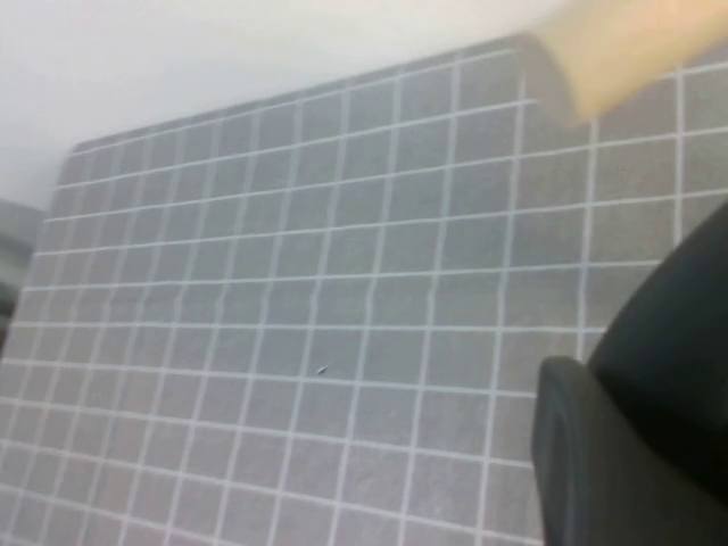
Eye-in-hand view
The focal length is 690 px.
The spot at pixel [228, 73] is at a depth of 59.8 centimeters.
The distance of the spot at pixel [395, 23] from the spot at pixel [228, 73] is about 16.8 centimeters.
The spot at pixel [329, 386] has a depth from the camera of 47.7 centimeters.
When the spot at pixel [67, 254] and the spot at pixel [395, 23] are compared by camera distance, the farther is the spot at pixel [67, 254].
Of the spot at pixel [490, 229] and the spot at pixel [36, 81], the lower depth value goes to the spot at pixel [490, 229].
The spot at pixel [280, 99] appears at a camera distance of 60.8 centimeters.
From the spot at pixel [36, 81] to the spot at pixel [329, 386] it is 43.1 centimeters.
